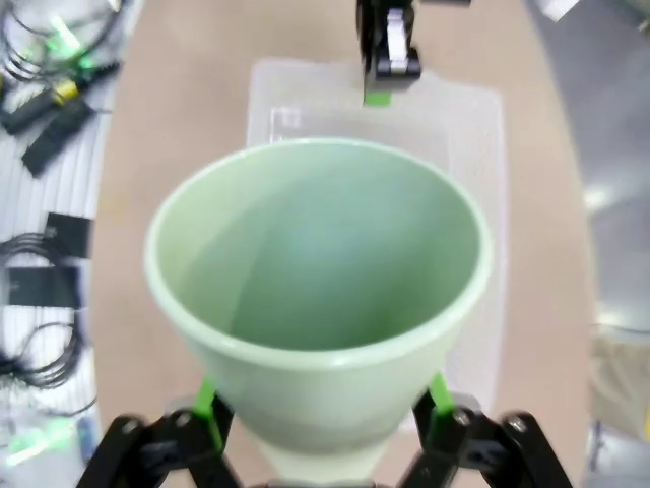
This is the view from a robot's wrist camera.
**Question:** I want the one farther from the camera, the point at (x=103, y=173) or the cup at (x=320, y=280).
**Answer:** The point at (x=103, y=173).

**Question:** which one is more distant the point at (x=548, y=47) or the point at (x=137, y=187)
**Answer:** The point at (x=548, y=47).

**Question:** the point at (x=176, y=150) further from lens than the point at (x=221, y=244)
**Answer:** Yep.

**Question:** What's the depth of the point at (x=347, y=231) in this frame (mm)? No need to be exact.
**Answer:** 141 millimeters.

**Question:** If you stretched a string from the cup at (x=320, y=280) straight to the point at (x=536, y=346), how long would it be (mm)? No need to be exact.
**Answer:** 351 millimeters.

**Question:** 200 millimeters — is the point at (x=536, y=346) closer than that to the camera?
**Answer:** Nope.

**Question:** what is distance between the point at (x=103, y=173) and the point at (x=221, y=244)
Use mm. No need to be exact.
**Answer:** 310 millimeters.

